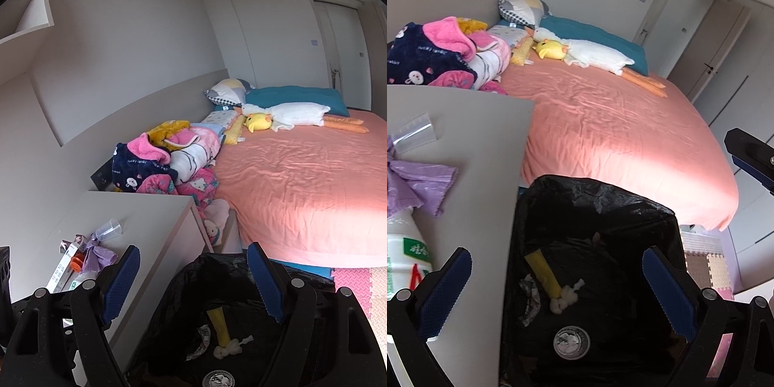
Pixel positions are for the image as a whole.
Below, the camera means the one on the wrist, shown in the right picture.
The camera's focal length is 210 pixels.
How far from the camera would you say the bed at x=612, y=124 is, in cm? 93.3 cm.
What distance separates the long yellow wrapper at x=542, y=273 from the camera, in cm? 45.5 cm.
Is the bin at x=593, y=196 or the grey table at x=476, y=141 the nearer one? The grey table.
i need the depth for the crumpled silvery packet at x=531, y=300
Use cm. 41.0 cm.
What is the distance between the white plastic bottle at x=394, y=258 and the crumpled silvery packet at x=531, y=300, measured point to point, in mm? 353 mm.
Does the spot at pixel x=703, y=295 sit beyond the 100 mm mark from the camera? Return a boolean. False
